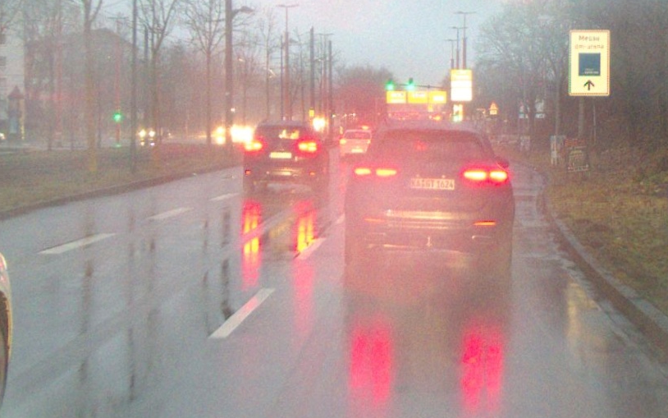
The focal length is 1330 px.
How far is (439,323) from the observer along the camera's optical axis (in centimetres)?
1365

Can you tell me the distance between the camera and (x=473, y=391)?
13.5m

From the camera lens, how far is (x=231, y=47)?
51660 mm

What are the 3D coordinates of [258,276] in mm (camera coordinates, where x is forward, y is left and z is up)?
(13802, 769, -657)

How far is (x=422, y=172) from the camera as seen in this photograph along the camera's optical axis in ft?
44.9

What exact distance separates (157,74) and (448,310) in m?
29.2

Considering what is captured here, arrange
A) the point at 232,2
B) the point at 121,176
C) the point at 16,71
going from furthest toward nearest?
1. the point at 232,2
2. the point at 121,176
3. the point at 16,71

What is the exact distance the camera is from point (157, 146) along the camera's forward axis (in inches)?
1644

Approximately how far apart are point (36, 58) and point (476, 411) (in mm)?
17499

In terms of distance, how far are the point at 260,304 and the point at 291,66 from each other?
285 cm

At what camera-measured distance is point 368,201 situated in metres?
13.7

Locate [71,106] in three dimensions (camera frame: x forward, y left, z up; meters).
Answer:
(28.67, 5.59, 2.10)

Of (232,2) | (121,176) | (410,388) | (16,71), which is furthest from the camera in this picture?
(232,2)

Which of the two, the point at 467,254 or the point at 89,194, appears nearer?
the point at 467,254

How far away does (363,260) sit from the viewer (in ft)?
44.7

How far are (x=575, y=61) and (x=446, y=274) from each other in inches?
917

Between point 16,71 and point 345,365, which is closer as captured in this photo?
point 345,365

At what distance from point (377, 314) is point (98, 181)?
17335 millimetres

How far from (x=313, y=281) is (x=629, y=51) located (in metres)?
23.7

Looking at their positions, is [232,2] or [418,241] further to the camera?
[232,2]

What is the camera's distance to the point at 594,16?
1401 inches

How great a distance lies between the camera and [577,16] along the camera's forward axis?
35.7 m

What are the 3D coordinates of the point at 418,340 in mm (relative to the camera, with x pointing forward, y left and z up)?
(13634, -872, -1281)
